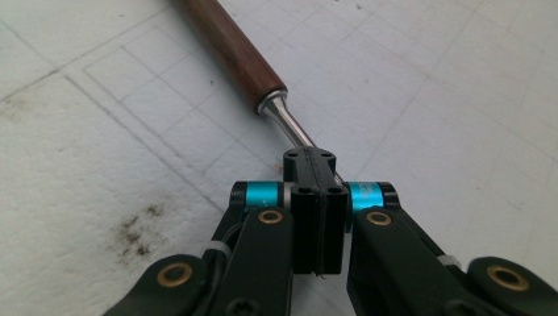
> Which is closest to the camera between the spot at x=146, y=69 and the spot at x=502, y=109?
A: the spot at x=502, y=109
B: the spot at x=146, y=69
B: the spot at x=146, y=69
> If I'm looking through this camera, how far away is the wooden handle located at x=227, y=46?
A: 4.9 inches
B: 10.5 inches
A: 4.9 inches
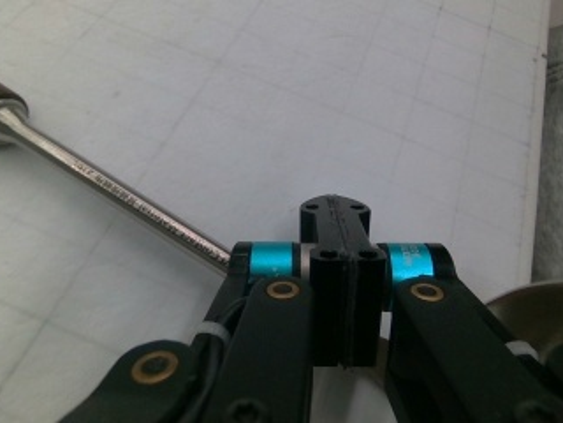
> Which is closest to the camera between the spot at x=553, y=50 and the thin steel shaft located at x=124, y=203?
A: the spot at x=553, y=50
B: the thin steel shaft located at x=124, y=203
B: the thin steel shaft located at x=124, y=203
> If I'm looking through this camera, how far away is the spot at x=219, y=337?
A: 1.3 inches
B: 2.5 inches
C: 0.7 inches
D: 4.6 inches
B: 2.5 inches
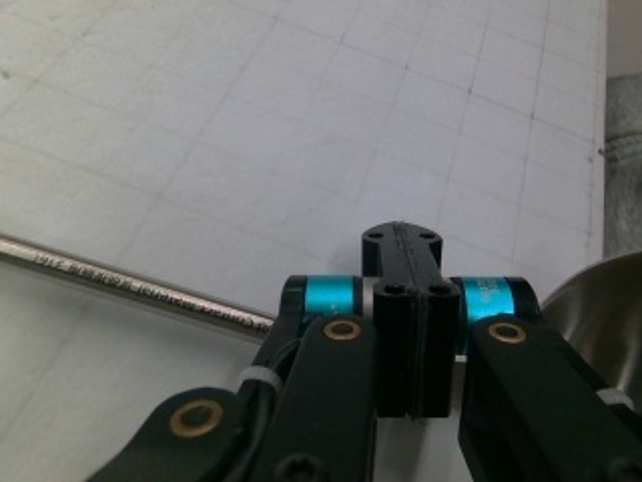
> Which is closest to the camera between the ladle located at x=131, y=280 and the spot at x=542, y=260?
A: the ladle located at x=131, y=280
B: the spot at x=542, y=260
A: the ladle located at x=131, y=280
> If I'm looking through this camera, how far away is the spot at x=388, y=123?
A: 5.4 inches
B: 2.9 inches
C: 19.0 inches
D: 10.1 inches
A: 5.4 inches
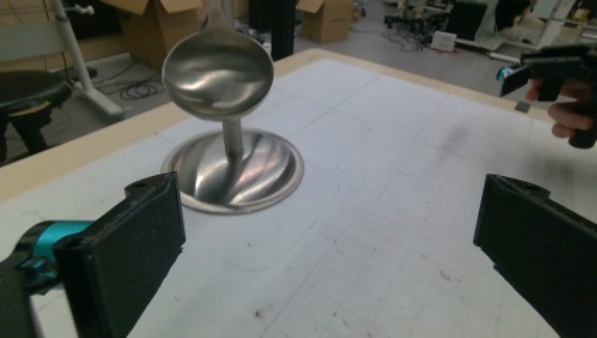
> Which is closest to the camera between the spot at x=375, y=242 and the ladle located at x=217, y=69?
A: the spot at x=375, y=242
B: the ladle located at x=217, y=69
B: the ladle located at x=217, y=69
> If I'm looking through this camera, how far away is the spot at x=321, y=92?
A: 10.3 inches
B: 19.5 inches
B: 19.5 inches
